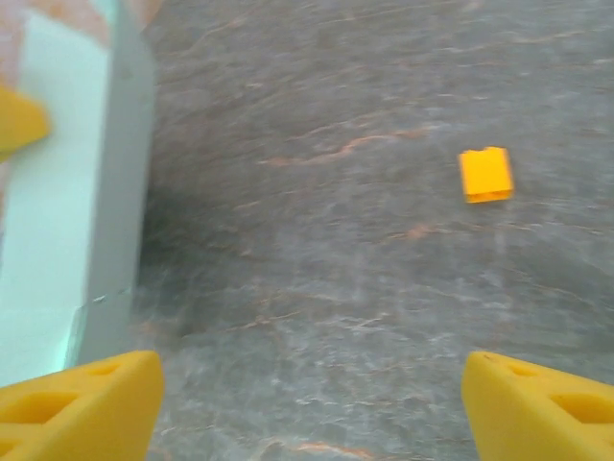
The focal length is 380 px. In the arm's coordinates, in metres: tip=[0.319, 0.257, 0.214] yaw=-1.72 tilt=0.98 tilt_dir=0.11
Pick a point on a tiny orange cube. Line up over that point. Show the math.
Tiny orange cube: at (484, 168)
Spot straight below the gripper: (416, 402)
Error right in the image ≈ 0.077 m
Error up in the image ≈ 0.163 m
Image right, in the arm's axes = (cos(yaw), sin(yaw)) = (cos(-1.72), sin(-1.72)) = (-0.149, -0.989)
Image up, in the arm's axes = (-sin(yaw), cos(yaw)) = (0.989, -0.149)
Move = error right × image right + error up × image up = 0.077 × (-0.149, -0.989) + 0.163 × (0.989, -0.149) = (0.150, -0.100) m
Target = tip + move = (0.319, 0.257) + (0.150, -0.100) = (0.469, 0.157) m
Distance to move = √(0.150² + (-0.100)²) = 0.180 m
Lined up before moving (within 0.02 m)? 0.180 ≥ 0.02, so no
